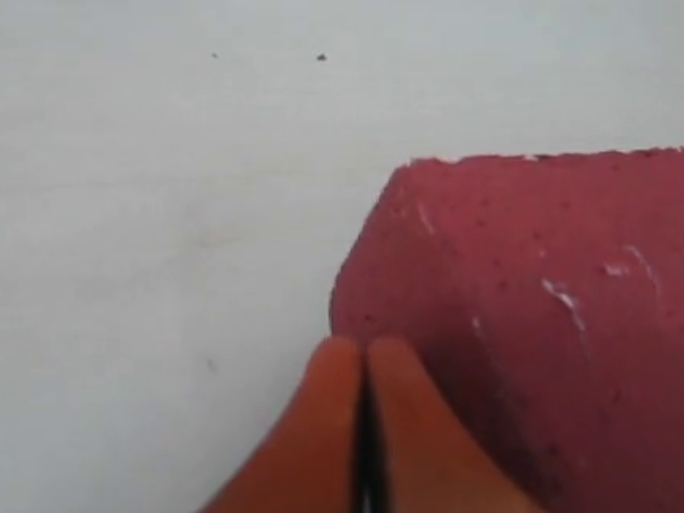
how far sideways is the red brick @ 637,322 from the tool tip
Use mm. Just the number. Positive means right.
+38
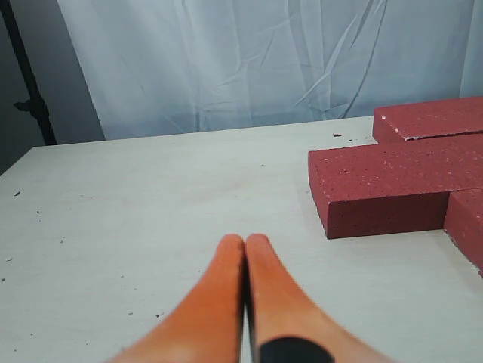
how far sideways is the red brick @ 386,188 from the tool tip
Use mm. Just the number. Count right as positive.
+154
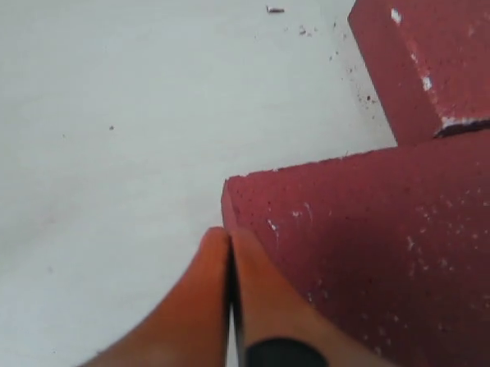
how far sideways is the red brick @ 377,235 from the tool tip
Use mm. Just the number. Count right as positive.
+75
